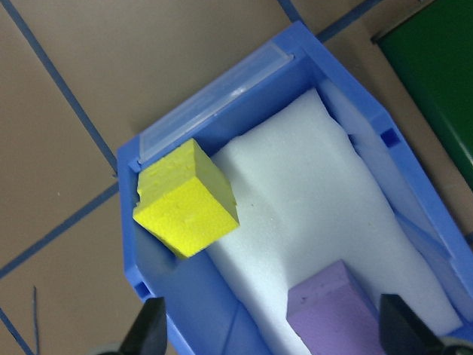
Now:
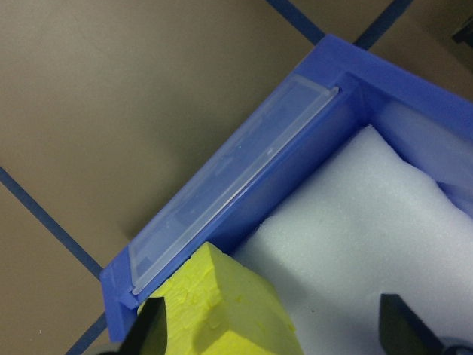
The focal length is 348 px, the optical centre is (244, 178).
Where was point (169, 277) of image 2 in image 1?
[164, 156]
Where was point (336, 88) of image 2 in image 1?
[292, 55]
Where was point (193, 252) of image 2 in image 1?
[182, 143]
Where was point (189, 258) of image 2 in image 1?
[179, 146]
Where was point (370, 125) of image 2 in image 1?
[313, 87]
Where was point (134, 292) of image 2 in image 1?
[139, 161]
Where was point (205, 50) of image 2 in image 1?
[219, 13]
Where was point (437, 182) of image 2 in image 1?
[348, 134]
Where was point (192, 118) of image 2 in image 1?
[199, 60]
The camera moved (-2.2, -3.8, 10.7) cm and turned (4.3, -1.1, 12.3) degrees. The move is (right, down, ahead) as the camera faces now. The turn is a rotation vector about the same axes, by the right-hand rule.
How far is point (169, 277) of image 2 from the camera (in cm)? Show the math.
Match in image 1: (164, 156)
Lens distortion: small
Without the rotation = (164, 156) rotated by (-4.3, 1.1, -12.3) degrees = (171, 199)
Shift in y = 199 - 277 = -78 px
Pixels from centre = 199 - 178 = 21 px
Depth = (focal length * move down - pixels from centre * move ahead) / shift = (348 * (-3.8) - 21 * 10.7) / (-78) = (-1322.4 - 224.7) / (-78) = -1547.1 / (-78) = 19.8 cm
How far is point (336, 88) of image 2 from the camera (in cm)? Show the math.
Match in image 1: (292, 55)
Lens distortion: small
Without the rotation = (292, 55) rotated by (-4.3, 1.1, -12.3) degrees = (274, 75)
Shift in x = 274 - 336 = -62 px
Pixels from centre = 274 - 244 = 30 px
Depth = (focal length * move right - pixels from centre * move ahead) / shift = (348 * (-2.2) - 30 * 10.7) / (-62) = (-765.6 - 321) / (-62) = -1086.6 / (-62) = 17.5 cm
